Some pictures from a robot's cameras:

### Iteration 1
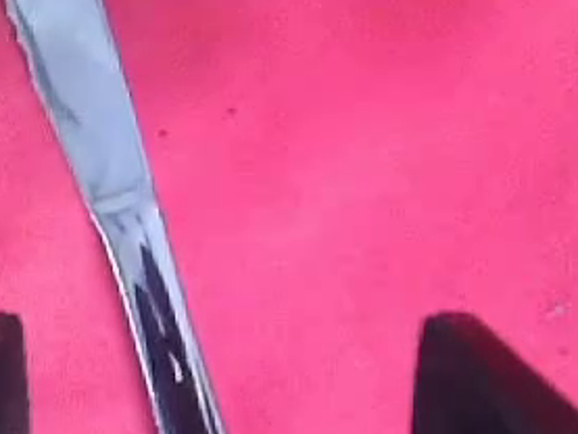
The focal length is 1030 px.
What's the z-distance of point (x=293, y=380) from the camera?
163 mm


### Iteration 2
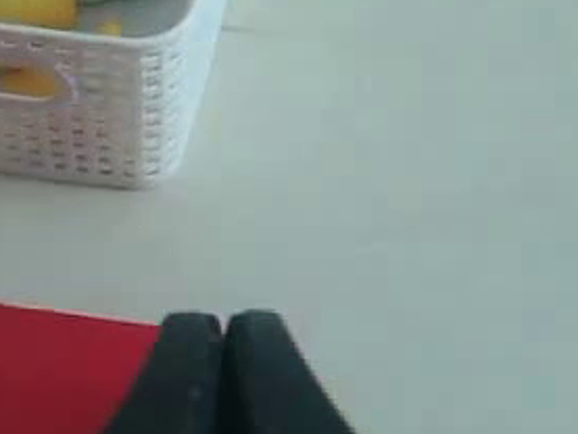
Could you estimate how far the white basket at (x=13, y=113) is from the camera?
349 mm

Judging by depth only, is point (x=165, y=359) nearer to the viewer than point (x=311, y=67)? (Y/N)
Y

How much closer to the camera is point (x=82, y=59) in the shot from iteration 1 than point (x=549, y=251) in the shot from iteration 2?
212 mm

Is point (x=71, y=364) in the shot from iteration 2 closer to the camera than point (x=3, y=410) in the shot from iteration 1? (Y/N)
N

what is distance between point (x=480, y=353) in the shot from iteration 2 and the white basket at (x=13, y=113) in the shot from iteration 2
177 mm

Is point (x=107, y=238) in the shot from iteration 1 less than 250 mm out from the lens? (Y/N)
Y

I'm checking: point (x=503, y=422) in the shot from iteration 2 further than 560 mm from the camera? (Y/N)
N

